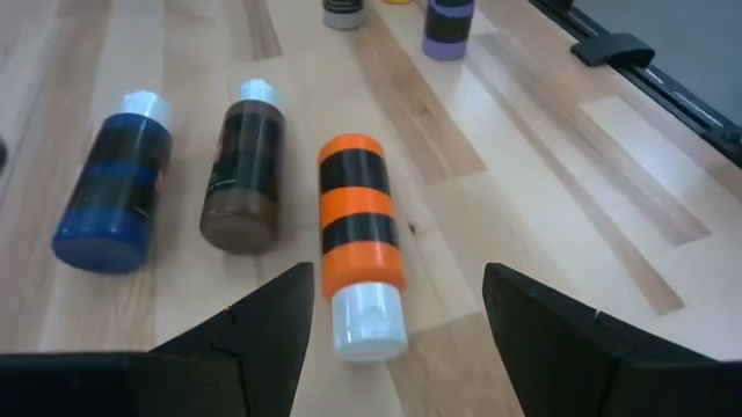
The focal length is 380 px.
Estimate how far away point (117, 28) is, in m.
0.303
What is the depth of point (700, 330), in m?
0.157
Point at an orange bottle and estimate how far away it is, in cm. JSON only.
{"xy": [359, 238], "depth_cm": 14.6}
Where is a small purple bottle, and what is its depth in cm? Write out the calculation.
Location: (448, 29)
Endpoints: (425, 26), (469, 31)
Size in pixels = sqrt((469 - 425)**2 + (31 - 26)**2) = 44 px
True size ~ 3.1 cm
Depth = focal length * true size / size in pixels = 380 * 3.1 / 44 = 26.8 cm
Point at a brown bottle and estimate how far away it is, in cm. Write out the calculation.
Location: (244, 191)
Endpoints: (214, 163), (280, 169)
Size in pixels = sqrt((280 - 214)**2 + (169 - 163)**2) = 66 px
True size ~ 2.9 cm
Depth = focal length * true size / size in pixels = 380 * 2.9 / 66 = 16.7 cm
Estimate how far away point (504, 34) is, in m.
0.303
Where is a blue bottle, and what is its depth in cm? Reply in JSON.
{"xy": [116, 203], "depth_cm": 15.7}
